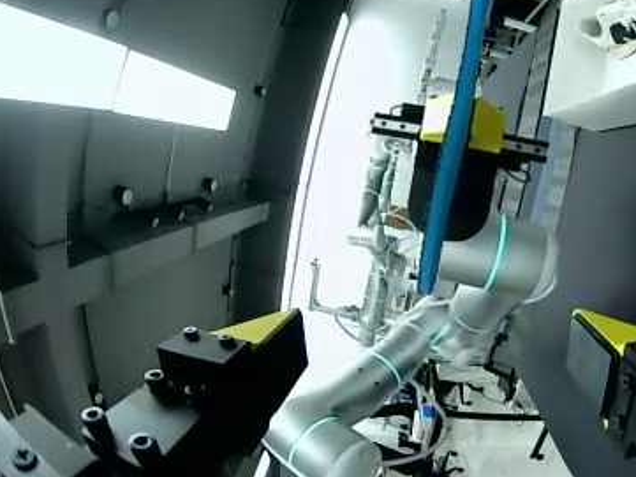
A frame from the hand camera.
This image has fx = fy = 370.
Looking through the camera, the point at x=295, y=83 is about 483.8 cm away.
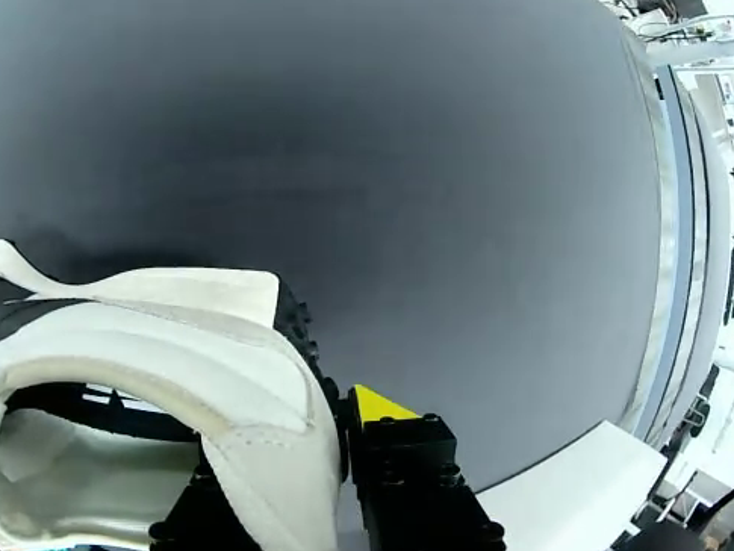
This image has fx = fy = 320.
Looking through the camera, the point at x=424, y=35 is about 19.0 cm away.
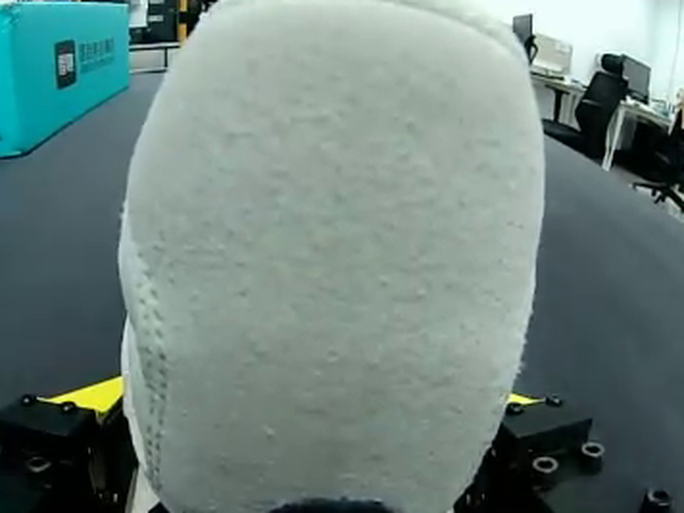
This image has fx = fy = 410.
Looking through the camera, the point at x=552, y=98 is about 317.2 cm away.
